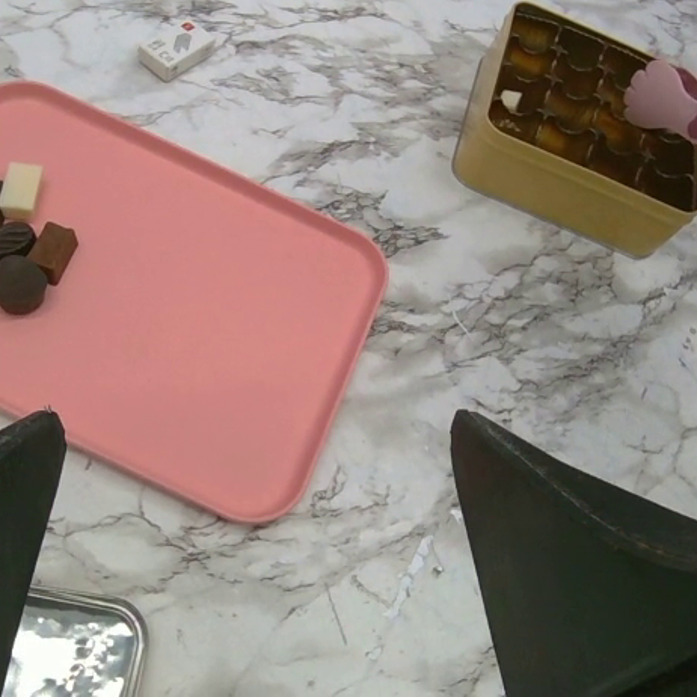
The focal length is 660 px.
Need the left-right offset of the small white packet located at (177, 49) wrt the fingertips. Use cm. Answer in JSON. Positive means left.
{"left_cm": 7}
what is distance of the small white packet located at (177, 49) to the camera
Use cm. Answer in JSON.
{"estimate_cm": 50}
